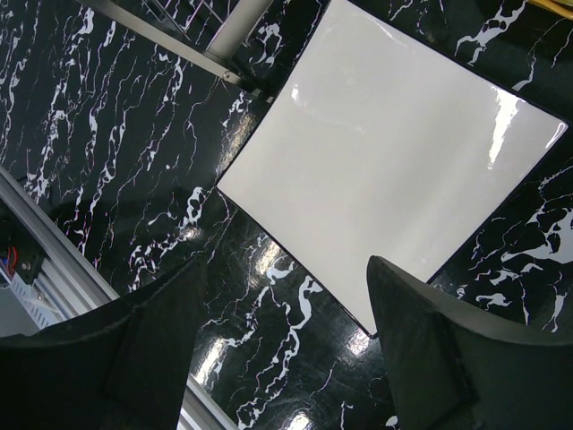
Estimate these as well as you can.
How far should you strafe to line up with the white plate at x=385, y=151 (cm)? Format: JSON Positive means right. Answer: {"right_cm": 8.3}
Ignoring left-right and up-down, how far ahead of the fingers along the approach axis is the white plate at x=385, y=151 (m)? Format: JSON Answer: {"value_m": 0.152}
